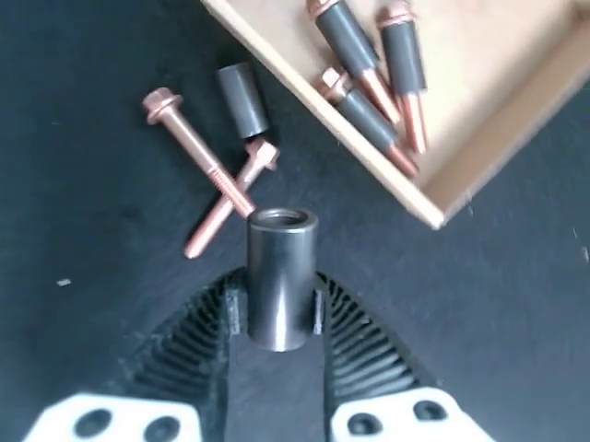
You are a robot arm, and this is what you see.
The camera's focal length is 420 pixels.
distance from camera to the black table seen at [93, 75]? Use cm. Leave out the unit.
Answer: 22.3
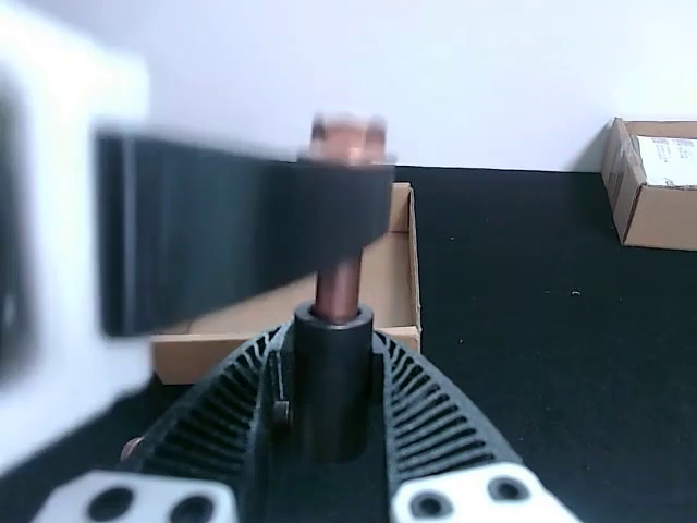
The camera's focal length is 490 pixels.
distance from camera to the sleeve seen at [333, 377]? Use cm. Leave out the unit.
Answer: 11.4
